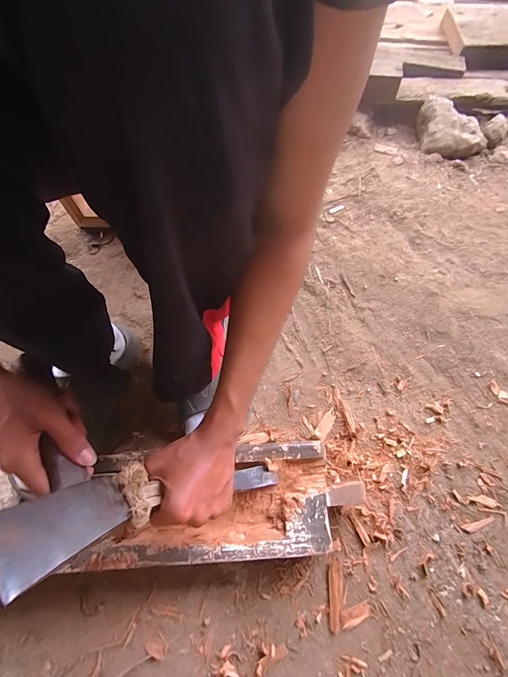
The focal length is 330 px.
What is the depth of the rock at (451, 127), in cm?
77.6
